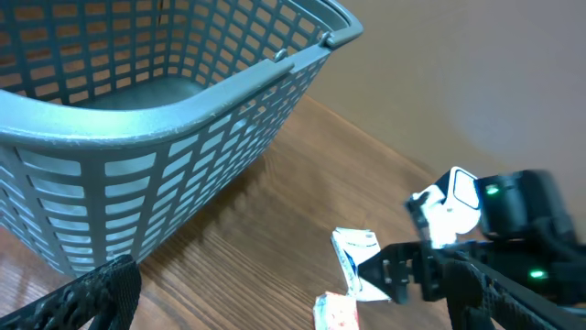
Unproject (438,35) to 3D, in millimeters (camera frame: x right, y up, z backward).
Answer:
(302, 271, -616)

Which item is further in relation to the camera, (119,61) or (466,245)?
(119,61)

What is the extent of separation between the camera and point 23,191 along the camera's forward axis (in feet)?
0.498

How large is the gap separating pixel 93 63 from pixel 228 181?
0.245m

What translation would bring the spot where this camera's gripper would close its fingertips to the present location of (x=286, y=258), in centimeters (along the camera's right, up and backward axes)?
(-1.0, -10.2, -33.8)

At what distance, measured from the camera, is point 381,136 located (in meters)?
0.785

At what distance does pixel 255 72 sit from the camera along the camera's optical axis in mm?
179

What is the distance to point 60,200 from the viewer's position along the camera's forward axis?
15.5 cm

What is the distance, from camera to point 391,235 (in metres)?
0.561

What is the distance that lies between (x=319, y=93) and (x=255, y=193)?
0.397 metres

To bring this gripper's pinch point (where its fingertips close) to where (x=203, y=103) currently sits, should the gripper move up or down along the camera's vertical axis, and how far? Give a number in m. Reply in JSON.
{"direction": "up", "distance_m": 0.063}

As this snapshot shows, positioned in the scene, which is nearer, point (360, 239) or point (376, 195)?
point (360, 239)

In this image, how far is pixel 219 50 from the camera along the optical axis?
0.507 meters

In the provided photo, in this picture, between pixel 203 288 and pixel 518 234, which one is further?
pixel 203 288

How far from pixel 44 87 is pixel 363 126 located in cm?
65.2

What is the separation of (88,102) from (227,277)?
0.320 m

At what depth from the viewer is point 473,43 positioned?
60.2 cm

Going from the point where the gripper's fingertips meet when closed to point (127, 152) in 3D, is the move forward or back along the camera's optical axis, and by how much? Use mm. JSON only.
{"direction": "forward", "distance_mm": 40}

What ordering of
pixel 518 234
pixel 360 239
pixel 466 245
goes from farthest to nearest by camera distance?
pixel 360 239, pixel 466 245, pixel 518 234

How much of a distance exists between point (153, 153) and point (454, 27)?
0.657 meters

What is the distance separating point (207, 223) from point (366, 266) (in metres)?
0.225

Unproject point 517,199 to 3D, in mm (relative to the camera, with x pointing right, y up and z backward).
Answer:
(224, -34, -293)

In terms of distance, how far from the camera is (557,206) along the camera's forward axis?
282 mm

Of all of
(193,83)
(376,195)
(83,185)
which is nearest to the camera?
(83,185)

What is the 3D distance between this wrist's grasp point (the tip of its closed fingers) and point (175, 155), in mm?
114

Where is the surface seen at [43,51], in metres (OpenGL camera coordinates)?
(-0.289, 0.131, -0.340)

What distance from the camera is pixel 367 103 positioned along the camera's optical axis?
750mm
